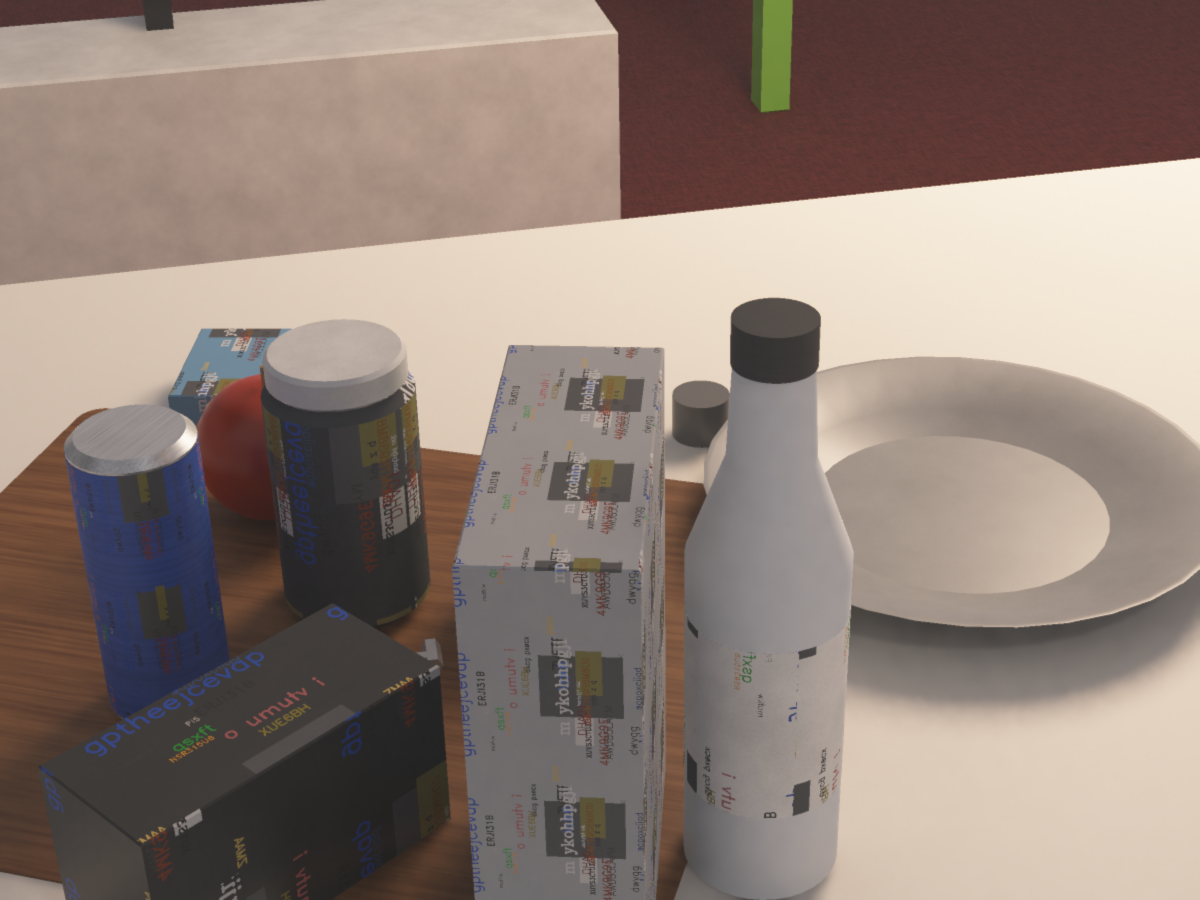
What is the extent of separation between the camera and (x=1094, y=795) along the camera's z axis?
792 mm

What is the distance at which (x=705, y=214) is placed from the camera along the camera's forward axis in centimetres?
130.1

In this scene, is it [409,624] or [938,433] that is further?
[938,433]

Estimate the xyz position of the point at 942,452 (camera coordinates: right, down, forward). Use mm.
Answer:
(178, 1, 1018)

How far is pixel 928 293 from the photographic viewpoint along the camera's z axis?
1192 millimetres

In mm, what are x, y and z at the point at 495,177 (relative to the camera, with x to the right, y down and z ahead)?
(-135, -353, 2537)

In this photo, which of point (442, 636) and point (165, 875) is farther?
point (442, 636)

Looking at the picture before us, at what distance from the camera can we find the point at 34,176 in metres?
2.406

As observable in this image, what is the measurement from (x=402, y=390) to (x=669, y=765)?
199 mm

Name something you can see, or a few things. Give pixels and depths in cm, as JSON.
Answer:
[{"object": "can", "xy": [147, 551], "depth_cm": 78.8}, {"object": "bottle", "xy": [766, 626], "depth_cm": 67.8}]

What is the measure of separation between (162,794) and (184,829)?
1.7 centimetres

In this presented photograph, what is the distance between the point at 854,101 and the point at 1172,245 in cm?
207.8

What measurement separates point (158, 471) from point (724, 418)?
35.5 cm

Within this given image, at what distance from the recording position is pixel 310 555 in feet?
2.864

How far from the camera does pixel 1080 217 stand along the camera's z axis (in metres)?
1.285

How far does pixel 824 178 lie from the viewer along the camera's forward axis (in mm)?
2990

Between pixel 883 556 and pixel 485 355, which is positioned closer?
pixel 883 556

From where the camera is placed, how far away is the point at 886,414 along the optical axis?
104.2 cm
